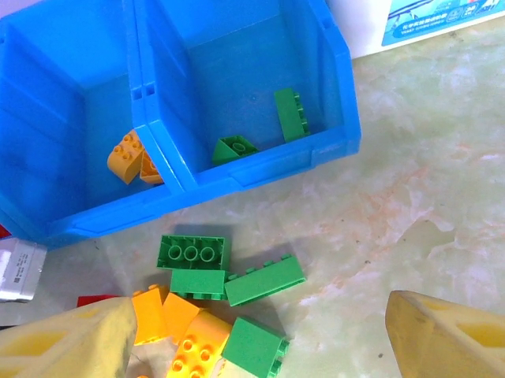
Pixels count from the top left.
> Looking through the camera, which side of the orange-yellow brick at pixel (203, 340) does the orange brick at pixel (125, 157) sit on, right or left?
left
> For someone standing across from the camera and looking straight back at it, is the orange-yellow brick at pixel (203, 340) to the left or right of the orange brick at pixel (125, 157)?
left
> Reading the image line by line, starting at the top like a page of text, which of the orange brick at pixel (125, 157) or the green brick at pixel (255, 346) comes later?
the green brick
